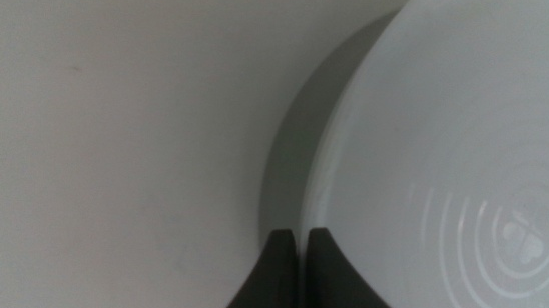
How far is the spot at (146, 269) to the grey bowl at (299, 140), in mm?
Straight line: 82 millimeters.
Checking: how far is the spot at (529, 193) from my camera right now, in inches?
Roughly 5.5 inches from the viewpoint.
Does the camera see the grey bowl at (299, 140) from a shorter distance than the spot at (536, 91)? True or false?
False
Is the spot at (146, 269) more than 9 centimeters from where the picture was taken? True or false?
True
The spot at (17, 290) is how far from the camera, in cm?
17.7 centimeters.
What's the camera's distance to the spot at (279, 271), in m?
Looks like 0.093 meters.
